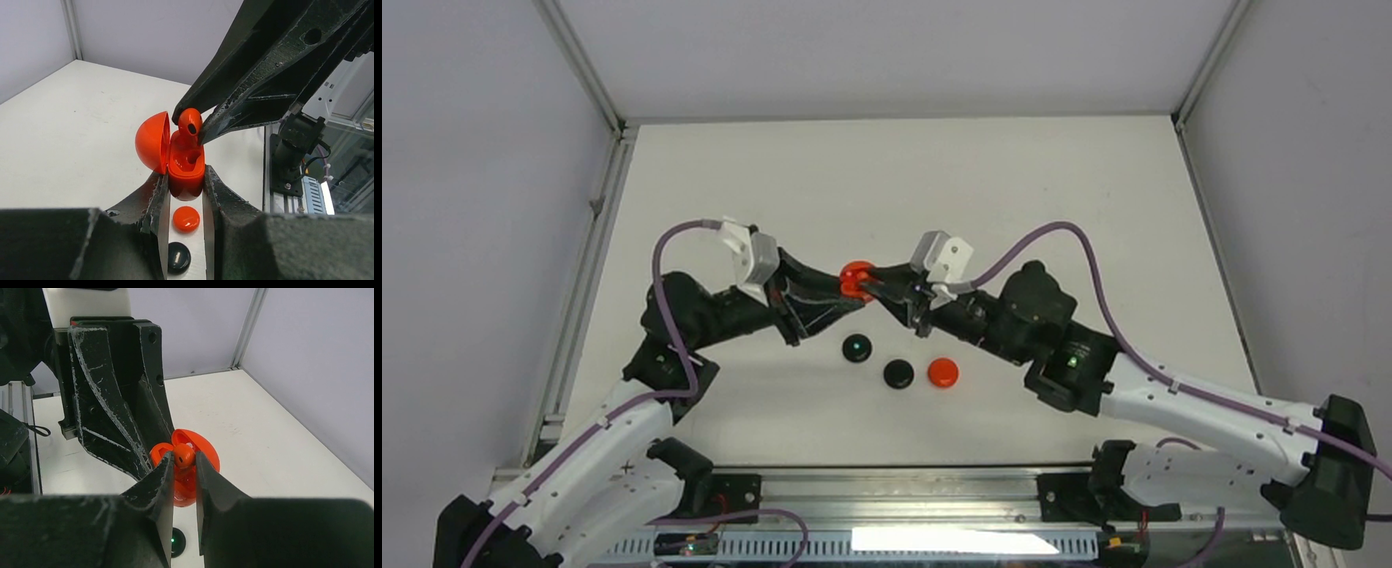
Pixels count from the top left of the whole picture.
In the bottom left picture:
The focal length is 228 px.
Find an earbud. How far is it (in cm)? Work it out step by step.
Location: (185, 455)
Edge pixels: (183, 444), (186, 469)
Size in pixels = sqrt((186 - 183)**2 + (469 - 444)**2) = 25 px
Actual size ~ 1.6 cm
Depth = focal length * actual size / size in pixels = 228 * 1.6 / 25 = 14.6 cm
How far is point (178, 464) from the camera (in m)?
0.142
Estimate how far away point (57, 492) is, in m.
0.426
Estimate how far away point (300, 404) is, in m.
0.722
